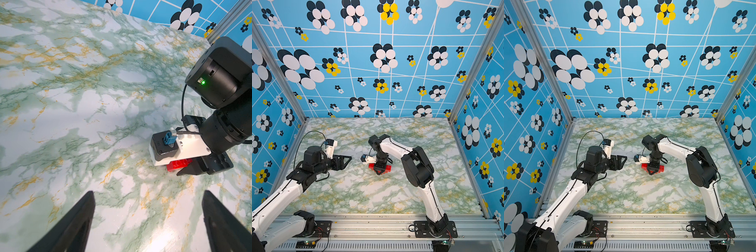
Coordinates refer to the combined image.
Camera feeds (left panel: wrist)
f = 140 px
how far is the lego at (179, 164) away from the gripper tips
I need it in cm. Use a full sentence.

The gap between the jaw tips and the lego at (179, 164) is about 16.5 cm.

